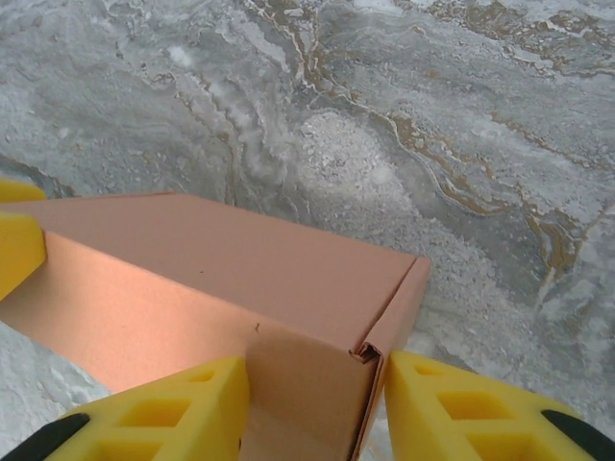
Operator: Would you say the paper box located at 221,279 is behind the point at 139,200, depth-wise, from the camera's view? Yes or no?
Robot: no
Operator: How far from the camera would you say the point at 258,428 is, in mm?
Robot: 95 mm
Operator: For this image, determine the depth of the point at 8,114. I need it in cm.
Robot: 33 cm
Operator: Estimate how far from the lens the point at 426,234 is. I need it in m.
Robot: 0.20 m
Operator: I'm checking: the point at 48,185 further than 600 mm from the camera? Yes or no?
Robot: no
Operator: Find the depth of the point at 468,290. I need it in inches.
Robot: 7 in
